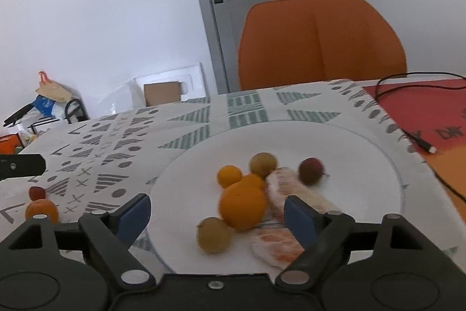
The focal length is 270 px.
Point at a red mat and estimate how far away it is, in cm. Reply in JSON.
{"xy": [445, 119], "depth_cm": 28.8}
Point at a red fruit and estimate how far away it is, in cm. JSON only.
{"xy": [37, 192], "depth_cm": 29.5}
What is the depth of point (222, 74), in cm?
166.5
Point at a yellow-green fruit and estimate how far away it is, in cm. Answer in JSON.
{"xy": [214, 235], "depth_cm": 18.7}
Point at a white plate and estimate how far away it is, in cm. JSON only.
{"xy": [354, 148], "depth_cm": 22.7}
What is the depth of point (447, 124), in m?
0.277
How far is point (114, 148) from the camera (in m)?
0.390
